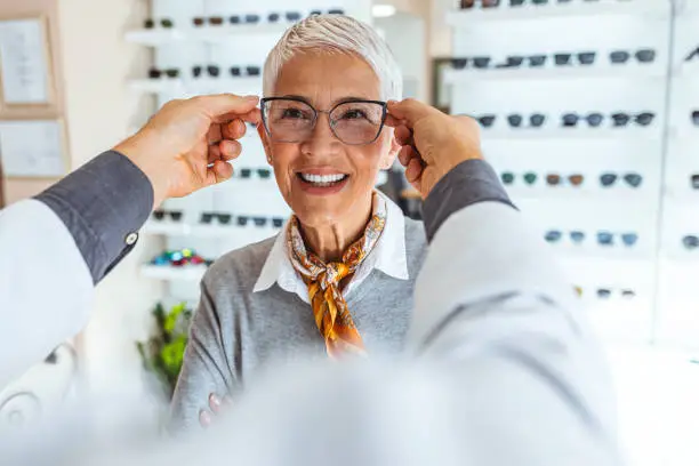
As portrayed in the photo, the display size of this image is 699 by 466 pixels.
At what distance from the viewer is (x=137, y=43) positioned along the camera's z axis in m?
3.70

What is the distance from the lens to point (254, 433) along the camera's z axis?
8.9 inches

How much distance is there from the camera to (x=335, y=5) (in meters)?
3.32

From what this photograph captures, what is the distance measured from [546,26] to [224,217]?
218cm

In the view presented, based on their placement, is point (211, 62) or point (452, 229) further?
point (211, 62)

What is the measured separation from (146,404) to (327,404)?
116 mm

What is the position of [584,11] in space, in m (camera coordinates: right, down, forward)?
(1.17, -1.10, 2.86)

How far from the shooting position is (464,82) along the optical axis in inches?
128

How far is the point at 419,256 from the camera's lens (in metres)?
1.24

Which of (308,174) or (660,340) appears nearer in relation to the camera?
(308,174)

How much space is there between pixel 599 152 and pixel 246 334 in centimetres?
268

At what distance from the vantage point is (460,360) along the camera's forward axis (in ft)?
0.98

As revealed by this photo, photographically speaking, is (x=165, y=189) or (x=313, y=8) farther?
(x=313, y=8)

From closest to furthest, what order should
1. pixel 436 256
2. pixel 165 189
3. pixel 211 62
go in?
pixel 436 256 < pixel 165 189 < pixel 211 62

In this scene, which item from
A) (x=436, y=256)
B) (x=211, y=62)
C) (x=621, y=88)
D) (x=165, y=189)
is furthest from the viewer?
(x=211, y=62)

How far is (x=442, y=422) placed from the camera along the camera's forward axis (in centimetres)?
24

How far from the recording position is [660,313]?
3125mm

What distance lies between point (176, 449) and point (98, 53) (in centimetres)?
367

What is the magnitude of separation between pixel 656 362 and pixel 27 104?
3.76 meters

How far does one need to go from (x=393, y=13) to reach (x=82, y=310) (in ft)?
23.7

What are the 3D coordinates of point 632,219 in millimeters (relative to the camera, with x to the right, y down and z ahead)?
(1549, -72, 3154)

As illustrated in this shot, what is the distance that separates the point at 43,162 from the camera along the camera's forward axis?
3391mm

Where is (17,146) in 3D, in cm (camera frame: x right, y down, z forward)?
(-200, -52, 347)
